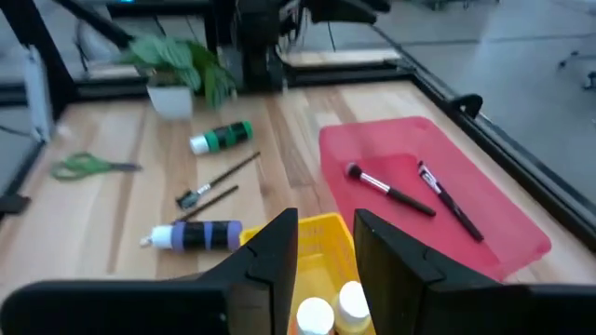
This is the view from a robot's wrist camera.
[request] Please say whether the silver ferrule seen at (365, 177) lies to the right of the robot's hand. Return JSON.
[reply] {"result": true}
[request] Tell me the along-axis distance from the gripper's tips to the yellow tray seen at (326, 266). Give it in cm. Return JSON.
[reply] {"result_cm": 19.6}
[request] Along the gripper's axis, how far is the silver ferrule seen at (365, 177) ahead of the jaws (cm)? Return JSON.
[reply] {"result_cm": 32.4}
